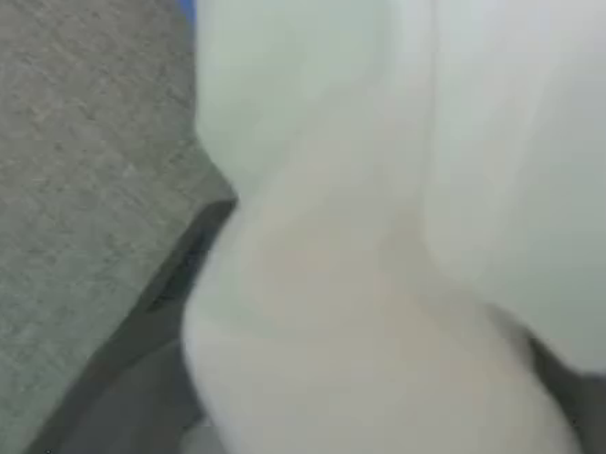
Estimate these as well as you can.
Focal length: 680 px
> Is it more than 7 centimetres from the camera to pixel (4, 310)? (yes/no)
yes
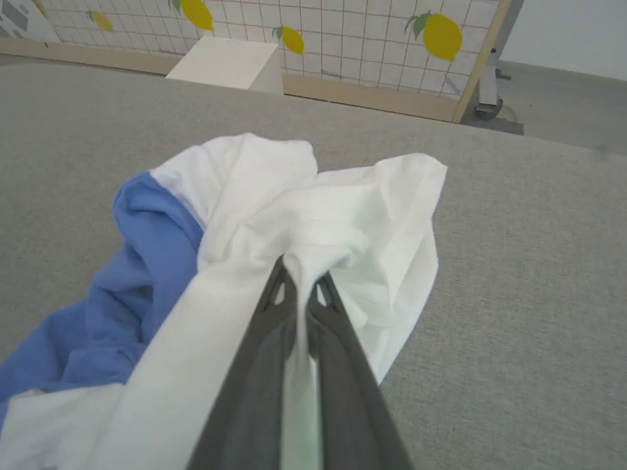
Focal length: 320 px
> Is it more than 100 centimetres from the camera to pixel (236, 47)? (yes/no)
no
